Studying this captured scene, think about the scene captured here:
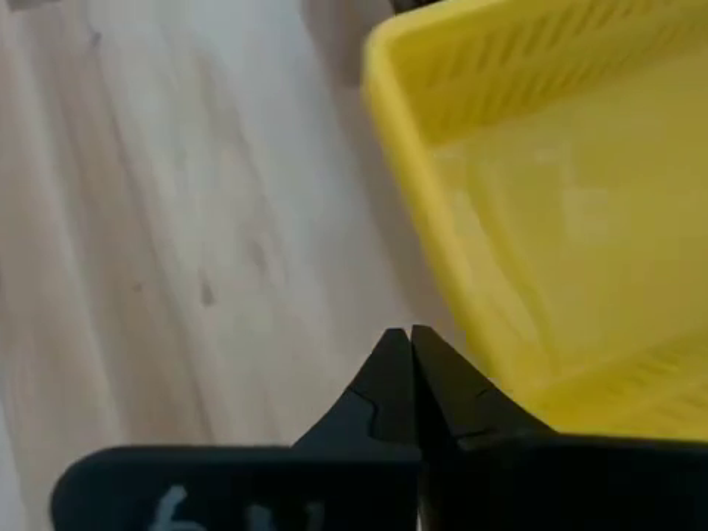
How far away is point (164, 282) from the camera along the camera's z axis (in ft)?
0.686

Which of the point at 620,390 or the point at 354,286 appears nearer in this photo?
the point at 620,390

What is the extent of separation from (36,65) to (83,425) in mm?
166

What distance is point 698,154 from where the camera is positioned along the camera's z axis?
215 mm

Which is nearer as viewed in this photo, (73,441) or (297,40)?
(73,441)

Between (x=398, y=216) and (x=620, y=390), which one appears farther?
(x=398, y=216)

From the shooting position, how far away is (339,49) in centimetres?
23.0

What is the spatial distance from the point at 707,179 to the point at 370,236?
0.153 meters

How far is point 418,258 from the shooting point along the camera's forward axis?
216mm

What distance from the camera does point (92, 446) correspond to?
19.7 cm

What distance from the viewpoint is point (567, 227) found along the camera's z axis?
206mm

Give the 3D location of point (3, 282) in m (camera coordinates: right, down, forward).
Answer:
(-0.152, 0.007, 0.206)

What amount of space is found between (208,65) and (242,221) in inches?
3.08

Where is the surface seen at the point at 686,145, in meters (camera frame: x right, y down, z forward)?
(0.151, -0.054, 0.215)

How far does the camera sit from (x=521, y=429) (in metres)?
0.062

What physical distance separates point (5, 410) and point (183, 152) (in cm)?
13.3

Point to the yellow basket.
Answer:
(584, 208)

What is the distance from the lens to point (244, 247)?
213 millimetres
